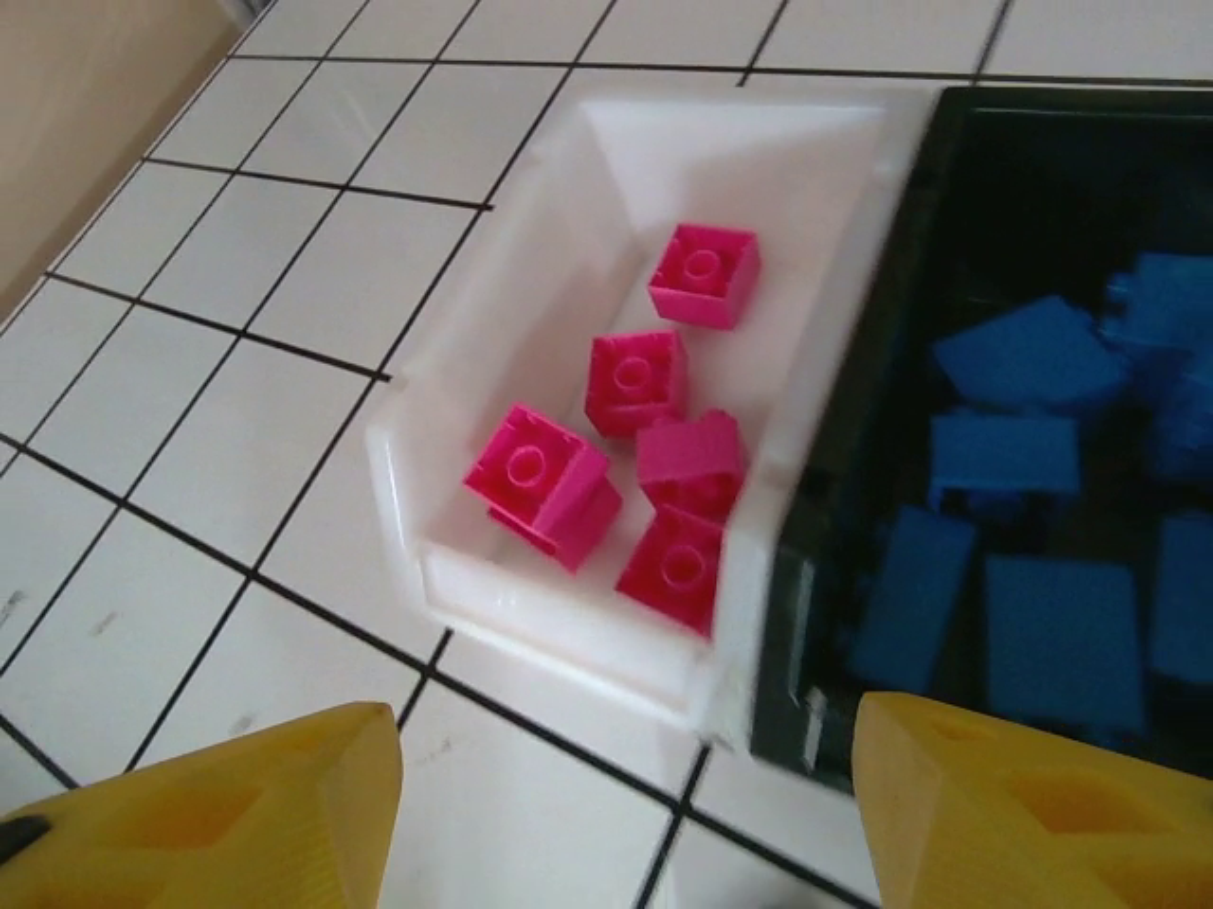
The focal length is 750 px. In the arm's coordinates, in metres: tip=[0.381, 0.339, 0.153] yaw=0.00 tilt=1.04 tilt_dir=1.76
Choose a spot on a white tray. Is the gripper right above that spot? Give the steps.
White tray: pixel (569, 633)
Going straight down, the gripper lands at: (778, 834)
Offset right in the picture ≈ -0.046 m
Offset up in the picture ≈ 0.049 m
Picture right, in the arm's axes = (cos(yaw), sin(yaw)) = (cos(0.00), sin(0.00)) = (1.000, 0.000)
Picture up, in the arm's axes = (-sin(yaw), cos(yaw)) = (0.000, 1.000)
Move = offset right · picture right + offset up · picture up = -0.046 · (1.000, 0.000) + 0.049 · (0.000, 1.000) = (-0.046, 0.049) m
Target = tip + move = (0.381, 0.339) + (-0.046, 0.049) = (0.335, 0.388) m
Distance to move = √((-0.046)² + 0.049²) = 0.067 m
Lined up (within 0.02 m)? 0.067 ≥ 0.02, so no
